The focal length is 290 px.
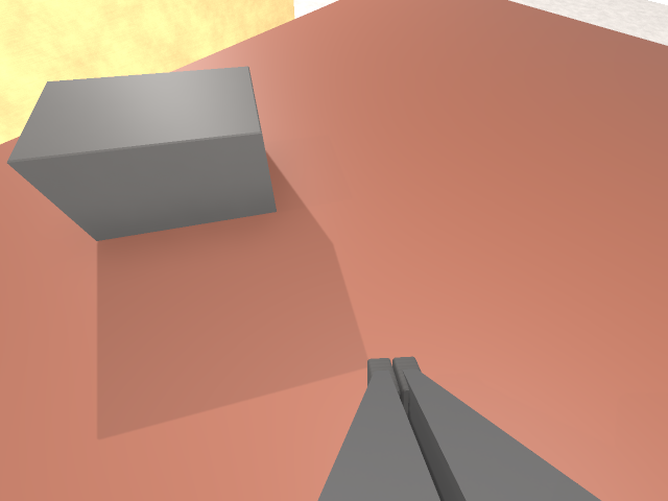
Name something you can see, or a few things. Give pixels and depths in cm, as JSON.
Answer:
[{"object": "box", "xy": [148, 150], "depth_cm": 16.5}]

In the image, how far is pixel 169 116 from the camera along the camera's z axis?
177 millimetres

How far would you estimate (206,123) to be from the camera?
0.573 feet

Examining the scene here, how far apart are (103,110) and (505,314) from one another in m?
0.289

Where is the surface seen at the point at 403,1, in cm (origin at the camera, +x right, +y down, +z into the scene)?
(12.0, -43.1, 49.9)

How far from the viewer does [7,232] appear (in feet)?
0.700

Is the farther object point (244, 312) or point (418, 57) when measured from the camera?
point (418, 57)

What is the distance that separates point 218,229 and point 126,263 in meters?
0.066

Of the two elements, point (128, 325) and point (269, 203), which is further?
point (269, 203)

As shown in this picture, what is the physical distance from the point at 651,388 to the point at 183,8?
0.891 m

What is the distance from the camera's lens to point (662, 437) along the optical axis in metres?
0.161

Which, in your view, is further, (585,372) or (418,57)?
(418,57)

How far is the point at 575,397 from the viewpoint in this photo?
17.0cm

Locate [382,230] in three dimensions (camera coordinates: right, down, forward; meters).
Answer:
(0.039, -0.016, 0.230)

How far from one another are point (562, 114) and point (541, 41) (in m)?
0.198

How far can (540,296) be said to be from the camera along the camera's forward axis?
0.204m

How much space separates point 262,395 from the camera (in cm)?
16.3

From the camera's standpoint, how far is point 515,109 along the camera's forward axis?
333 mm
